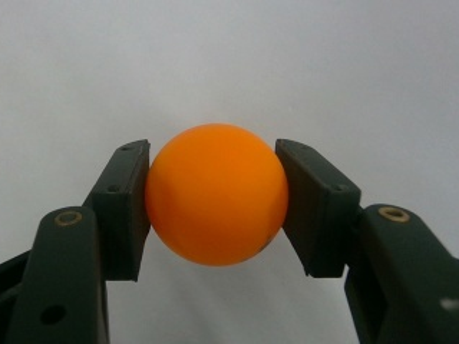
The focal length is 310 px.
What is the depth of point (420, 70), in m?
0.136
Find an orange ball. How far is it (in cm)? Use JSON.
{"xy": [217, 182], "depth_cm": 8.7}
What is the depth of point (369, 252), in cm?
6.7
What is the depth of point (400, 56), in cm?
13.7
